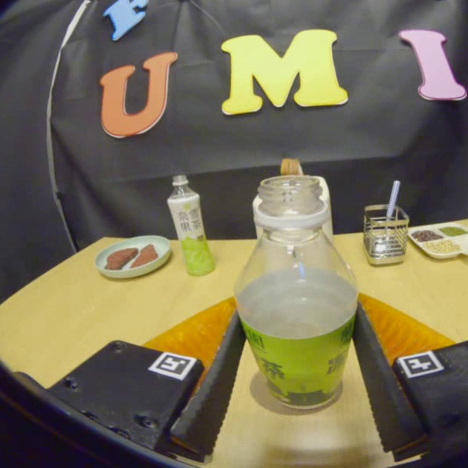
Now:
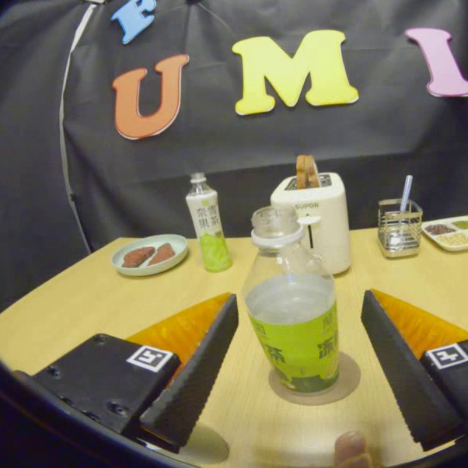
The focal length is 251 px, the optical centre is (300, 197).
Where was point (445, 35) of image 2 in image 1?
[439, 37]
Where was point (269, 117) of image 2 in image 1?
[256, 117]
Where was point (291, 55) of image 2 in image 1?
[280, 55]
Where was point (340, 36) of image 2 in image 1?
[332, 36]
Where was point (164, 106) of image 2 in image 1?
[150, 105]
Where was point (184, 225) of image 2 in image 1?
[168, 226]
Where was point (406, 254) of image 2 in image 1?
[392, 261]
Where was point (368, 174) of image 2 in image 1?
[354, 178]
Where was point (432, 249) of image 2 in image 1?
[418, 257]
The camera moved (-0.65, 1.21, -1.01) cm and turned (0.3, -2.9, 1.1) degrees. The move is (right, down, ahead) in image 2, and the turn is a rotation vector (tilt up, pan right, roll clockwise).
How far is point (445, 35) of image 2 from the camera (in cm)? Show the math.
Match in image 1: (439, 37)
Lens distortion: too large to triangulate
Estimated depth ≈ 53.3 cm
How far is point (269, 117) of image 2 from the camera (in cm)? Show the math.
Match in image 1: (256, 117)
Lens distortion: too large to triangulate
Estimated depth ≈ 63.8 cm
